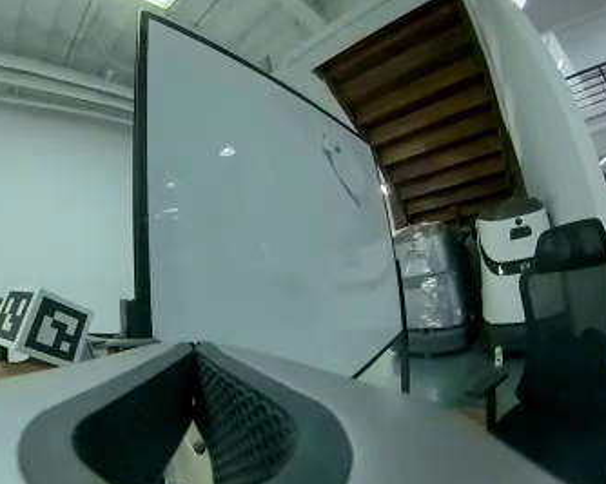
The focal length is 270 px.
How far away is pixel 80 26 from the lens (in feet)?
3.40

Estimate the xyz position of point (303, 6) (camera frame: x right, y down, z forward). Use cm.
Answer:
(11.8, -137.3, 135.1)

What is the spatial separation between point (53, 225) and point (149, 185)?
1731mm

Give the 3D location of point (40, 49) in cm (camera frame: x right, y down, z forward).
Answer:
(-170.6, -137.7, 102.6)

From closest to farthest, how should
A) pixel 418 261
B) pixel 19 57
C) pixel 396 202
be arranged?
pixel 19 57
pixel 418 261
pixel 396 202

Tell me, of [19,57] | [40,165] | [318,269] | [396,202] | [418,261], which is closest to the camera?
[318,269]

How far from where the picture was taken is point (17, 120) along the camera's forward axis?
3.662 ft

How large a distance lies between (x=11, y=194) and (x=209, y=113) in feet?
5.87

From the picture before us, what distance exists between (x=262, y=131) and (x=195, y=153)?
0.24 meters

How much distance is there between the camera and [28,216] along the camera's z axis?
3.895 ft

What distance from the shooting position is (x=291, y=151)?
2.363 feet

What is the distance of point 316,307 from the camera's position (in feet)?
2.23

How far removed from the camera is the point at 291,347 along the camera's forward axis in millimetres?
577

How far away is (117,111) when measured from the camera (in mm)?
1697

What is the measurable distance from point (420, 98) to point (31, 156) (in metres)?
3.03

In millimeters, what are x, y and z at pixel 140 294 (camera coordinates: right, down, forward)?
(-213, 78, 324)

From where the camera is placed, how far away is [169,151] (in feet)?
1.30

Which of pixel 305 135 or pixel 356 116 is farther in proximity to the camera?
pixel 356 116

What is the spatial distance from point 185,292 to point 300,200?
0.40 metres

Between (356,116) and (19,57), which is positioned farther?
(356,116)

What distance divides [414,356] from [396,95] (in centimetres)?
219.9

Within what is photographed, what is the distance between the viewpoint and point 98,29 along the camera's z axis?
3.704 ft

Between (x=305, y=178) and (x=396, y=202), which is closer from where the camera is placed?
(x=305, y=178)
